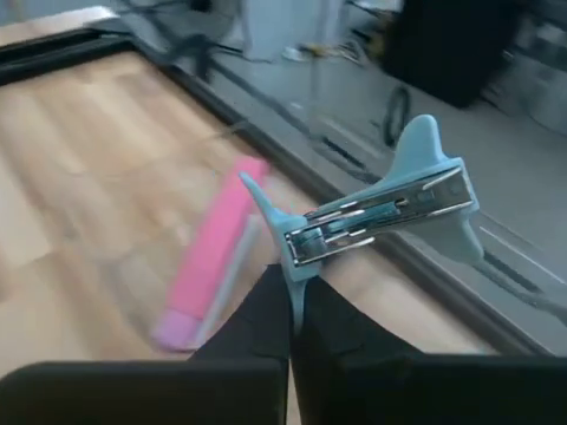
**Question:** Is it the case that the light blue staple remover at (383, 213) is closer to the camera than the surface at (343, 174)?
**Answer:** yes

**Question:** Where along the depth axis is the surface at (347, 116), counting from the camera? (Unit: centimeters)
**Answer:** 219.6 centimeters

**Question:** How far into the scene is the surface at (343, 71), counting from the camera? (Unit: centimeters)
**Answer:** 253.8 centimeters

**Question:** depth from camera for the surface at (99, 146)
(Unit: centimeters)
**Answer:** 44.8 centimeters

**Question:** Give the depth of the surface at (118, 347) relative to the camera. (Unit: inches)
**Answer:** 11.8 inches

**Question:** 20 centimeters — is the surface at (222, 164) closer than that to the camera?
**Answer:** no

